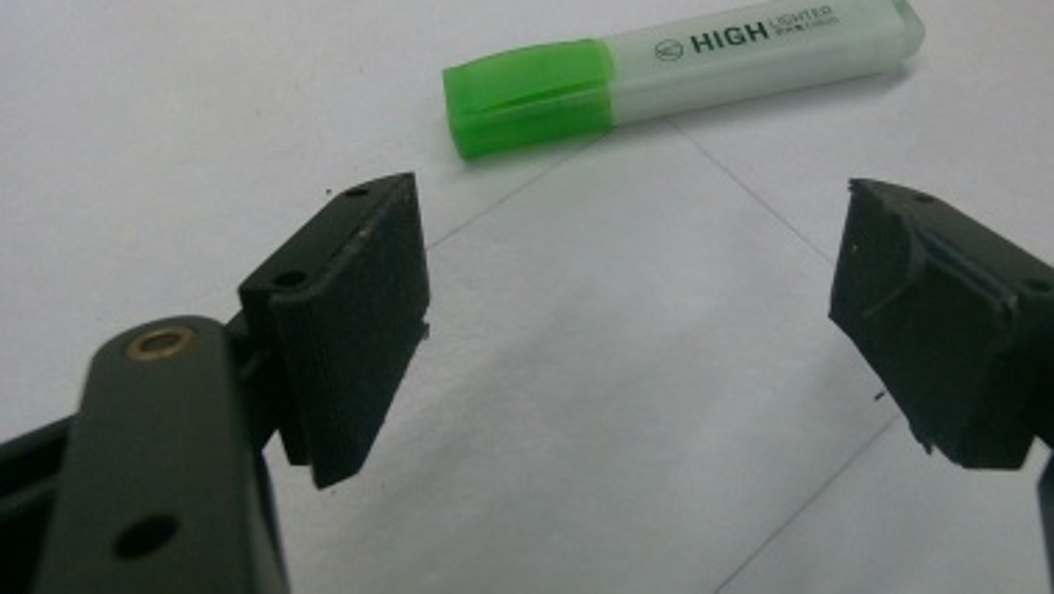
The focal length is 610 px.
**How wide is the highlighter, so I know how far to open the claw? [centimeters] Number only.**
2.2

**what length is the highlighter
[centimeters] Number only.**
11.8

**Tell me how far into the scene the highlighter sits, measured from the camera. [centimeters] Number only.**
14.3

